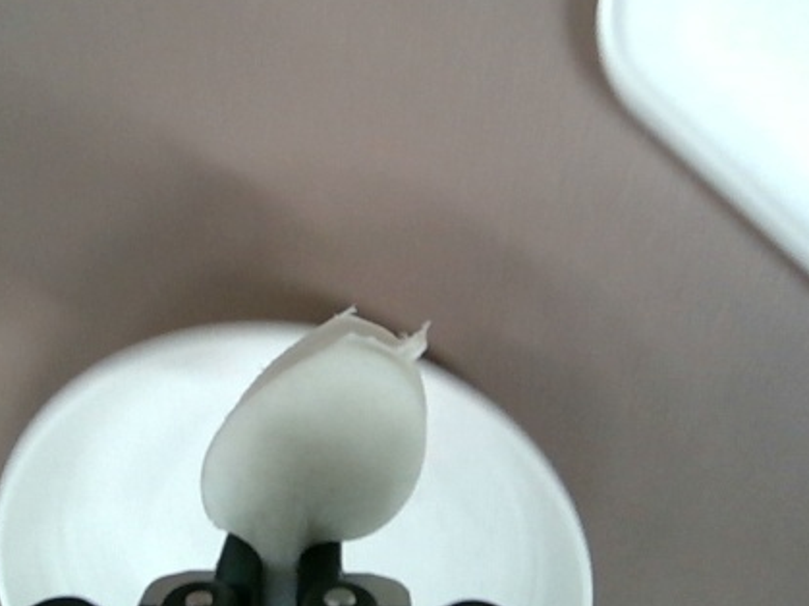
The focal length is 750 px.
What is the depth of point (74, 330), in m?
0.244
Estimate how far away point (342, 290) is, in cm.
23.1
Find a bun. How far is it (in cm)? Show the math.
Position in the image: (317, 433)
Endpoints: (246, 393), (391, 518)
Size in pixels = √((391 − 246)² + (518 − 393)²) = 191 px
Actual size ≈ 3.4 cm
Distance = focal length × actual size / size in pixels = 750 × 3.4 / 191 = 13.4 cm
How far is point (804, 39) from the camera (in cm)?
19.2
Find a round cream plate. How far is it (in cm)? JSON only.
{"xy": [97, 475], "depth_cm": 24.9}
